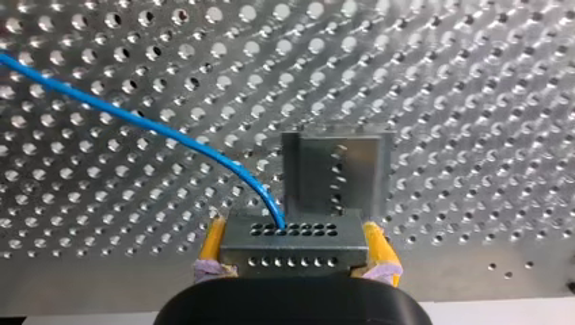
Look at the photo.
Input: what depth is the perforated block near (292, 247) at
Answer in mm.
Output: 112
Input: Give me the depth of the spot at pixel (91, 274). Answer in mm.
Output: 336
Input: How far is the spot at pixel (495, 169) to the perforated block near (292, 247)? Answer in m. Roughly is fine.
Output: 0.23
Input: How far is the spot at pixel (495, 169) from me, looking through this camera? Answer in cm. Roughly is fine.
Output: 29
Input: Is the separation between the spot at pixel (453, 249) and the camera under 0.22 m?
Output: No.
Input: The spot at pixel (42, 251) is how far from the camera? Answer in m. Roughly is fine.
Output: 0.32
